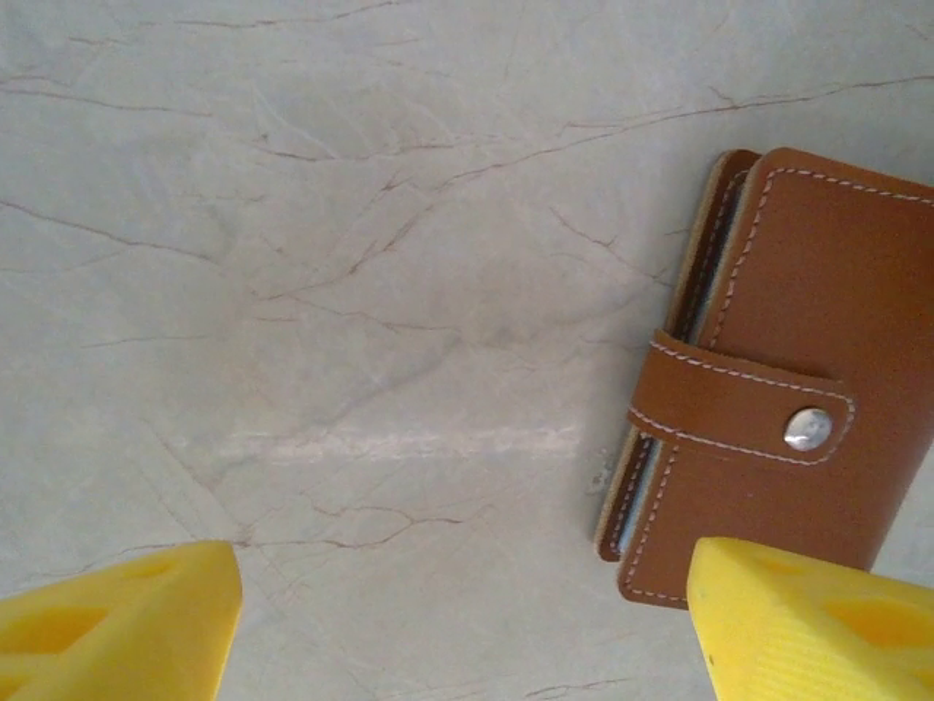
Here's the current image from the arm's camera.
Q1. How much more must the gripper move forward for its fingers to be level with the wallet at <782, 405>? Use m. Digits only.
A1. 0.035

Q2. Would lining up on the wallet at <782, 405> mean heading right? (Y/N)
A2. Y

